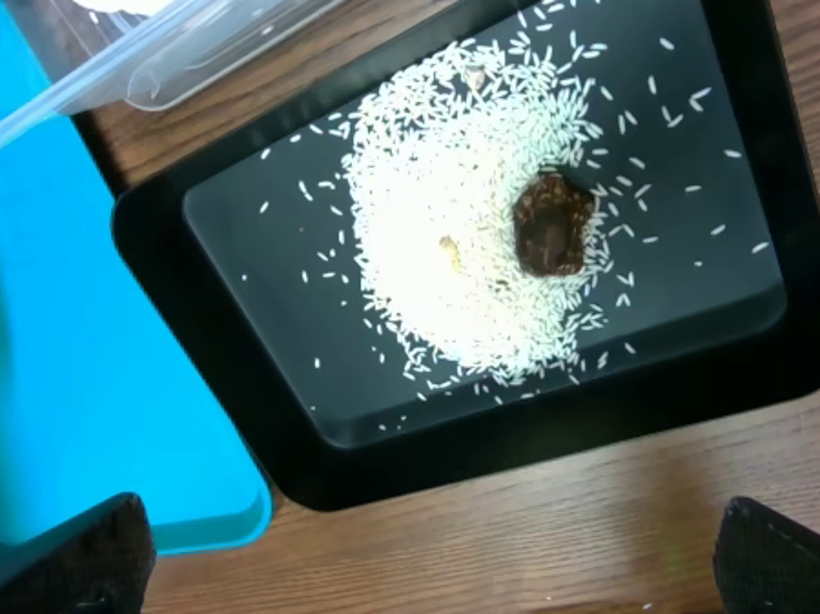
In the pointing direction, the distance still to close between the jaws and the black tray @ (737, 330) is 16.7 centimetres.
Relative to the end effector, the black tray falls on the right.
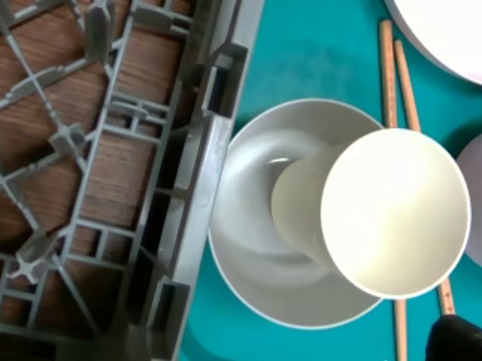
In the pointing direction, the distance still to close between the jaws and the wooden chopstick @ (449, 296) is 17.5 centimetres.
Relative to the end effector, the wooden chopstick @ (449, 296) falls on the right.
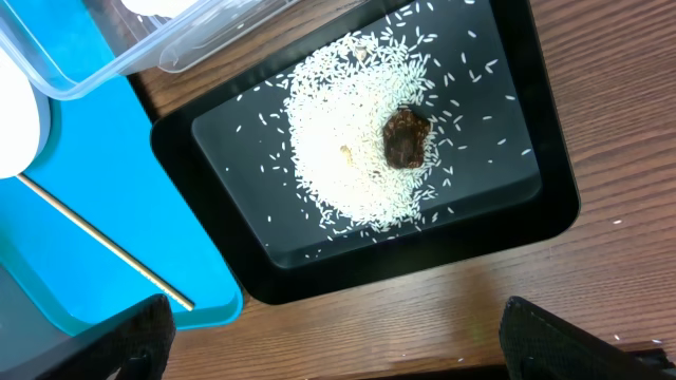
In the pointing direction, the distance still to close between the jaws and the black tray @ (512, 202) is 16.7 centimetres.
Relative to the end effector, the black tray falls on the right.
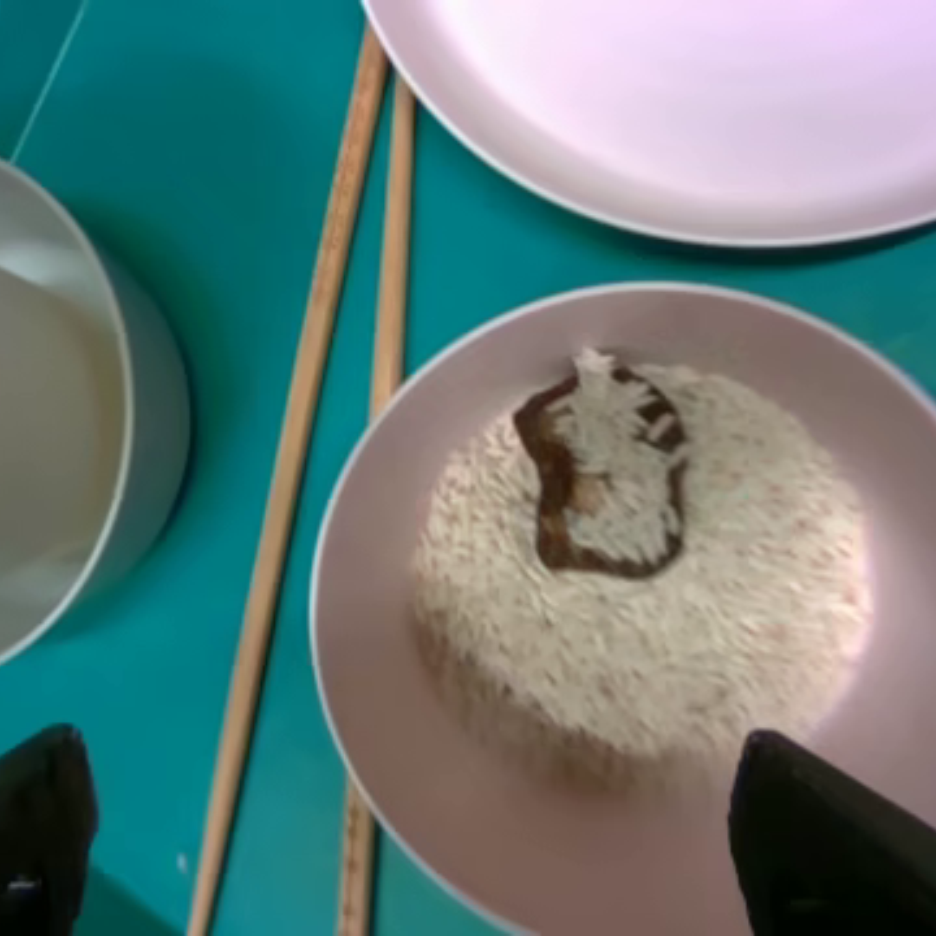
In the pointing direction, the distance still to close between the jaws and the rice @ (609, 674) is 7.3 centimetres.
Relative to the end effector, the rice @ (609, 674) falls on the right.
